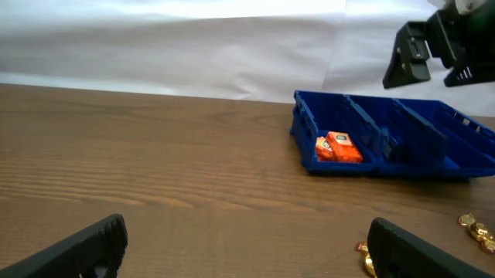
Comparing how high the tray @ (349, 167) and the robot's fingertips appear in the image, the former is higher.
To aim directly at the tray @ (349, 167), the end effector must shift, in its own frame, down.
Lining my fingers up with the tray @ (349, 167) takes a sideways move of 144 mm right.
